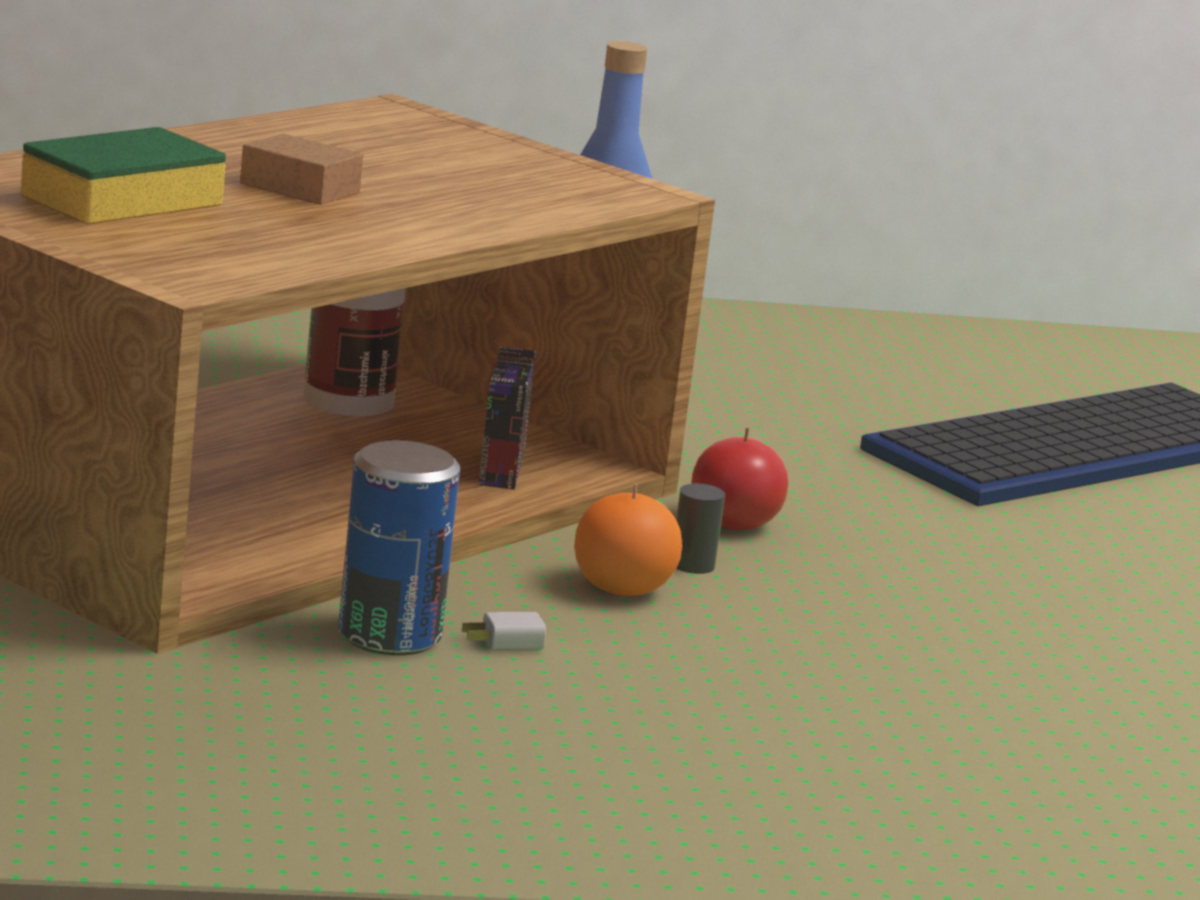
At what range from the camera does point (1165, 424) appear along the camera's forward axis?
2579 millimetres

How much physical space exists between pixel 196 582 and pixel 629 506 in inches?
11.47

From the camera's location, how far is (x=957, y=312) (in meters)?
2.858

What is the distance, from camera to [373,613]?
199.9cm

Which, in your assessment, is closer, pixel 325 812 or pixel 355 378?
pixel 325 812

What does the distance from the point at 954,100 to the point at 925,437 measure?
432 millimetres

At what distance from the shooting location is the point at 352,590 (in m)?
2.005

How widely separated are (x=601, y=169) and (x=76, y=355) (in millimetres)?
494

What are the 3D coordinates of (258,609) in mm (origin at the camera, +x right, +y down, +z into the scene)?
(-216, 101, 2032)

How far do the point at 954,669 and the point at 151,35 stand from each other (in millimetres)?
969

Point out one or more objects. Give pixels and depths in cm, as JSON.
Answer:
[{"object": "box", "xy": [507, 418], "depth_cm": 224.9}, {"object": "can", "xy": [398, 547], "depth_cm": 198.2}]

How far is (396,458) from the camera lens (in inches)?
78.44

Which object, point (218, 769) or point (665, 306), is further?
point (665, 306)

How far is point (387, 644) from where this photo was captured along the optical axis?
2004mm

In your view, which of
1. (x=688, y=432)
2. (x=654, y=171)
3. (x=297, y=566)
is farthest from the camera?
(x=654, y=171)

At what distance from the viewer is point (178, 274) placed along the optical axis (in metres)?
1.963

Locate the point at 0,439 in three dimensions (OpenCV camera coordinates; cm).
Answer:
(-37.9, -0.7, 203.2)

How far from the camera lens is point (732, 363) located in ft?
8.704
